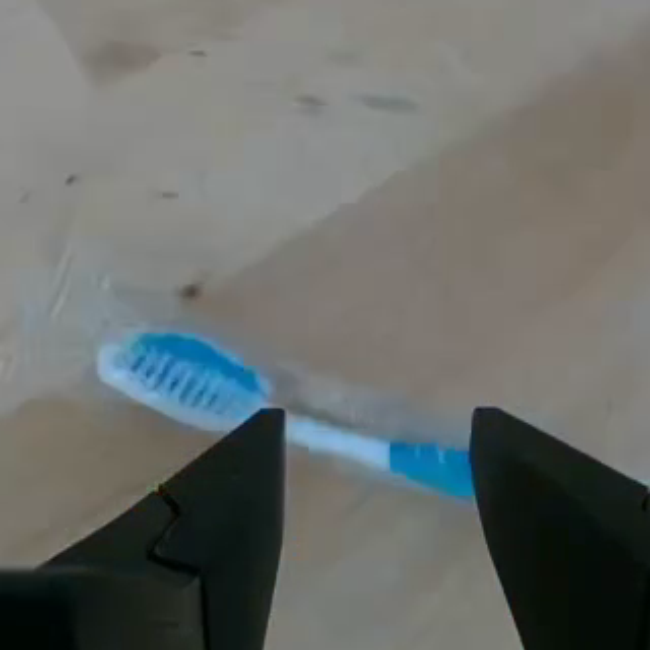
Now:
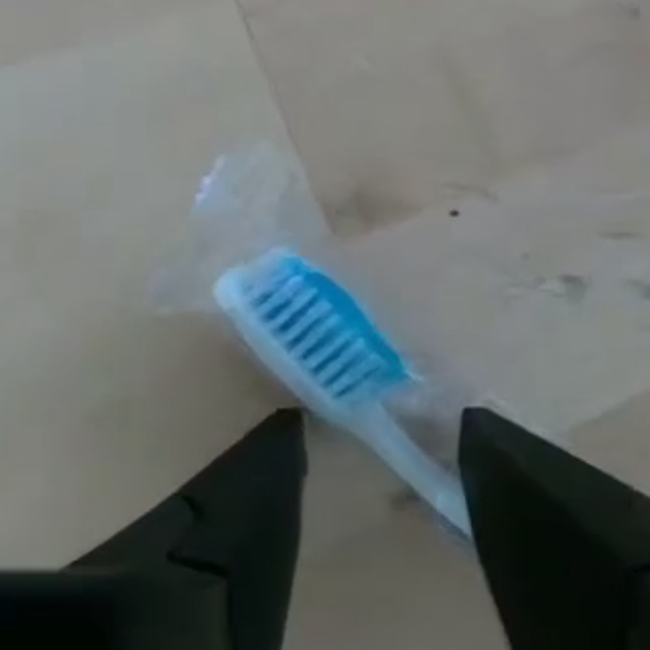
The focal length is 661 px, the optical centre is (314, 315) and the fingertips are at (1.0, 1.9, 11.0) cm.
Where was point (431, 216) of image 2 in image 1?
[179, 57]
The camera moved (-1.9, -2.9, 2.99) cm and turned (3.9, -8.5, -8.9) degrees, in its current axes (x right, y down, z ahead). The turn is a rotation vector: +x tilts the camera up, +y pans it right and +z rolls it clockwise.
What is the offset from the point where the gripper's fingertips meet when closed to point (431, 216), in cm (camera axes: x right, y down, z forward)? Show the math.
Same point in image 1: (179, 57)
Lens distortion: small
With the camera's turn undone = (179, 57) rotated by (-3.9, 8.5, 8.9) degrees = (317, 101)
Disparity in y = 101 − 216 = -115 px
Pixels from centre = 101 − 315 = -214 px
Depth = (focal length × move down − pixels from centre × move ahead) ÷ disparity = (661 × (-2.9) − (-214) × 2.99) ÷ (-115) = (-1916.9 − (-639.86)) ÷ (-115) = -1277.04 ÷ (-115) = 11.1 cm
Right of the camera = (x − centre x) × depth ÷ focal length = (431 − 314) × 11.1 ÷ 661 = 2.0 cm
Down from the camera = (y − centre y) × depth ÷ focal length = (216 − 315) × 11.1 ÷ 661 = -1.7 cm
From the fingertips = (right, down, depth) − fingertips = (2.0, -1.7, 11.1) − (1.0, 1.9, 11.0) = (1.0, -3.6, 0.1) cm
Is that point where the fingertips would close? no
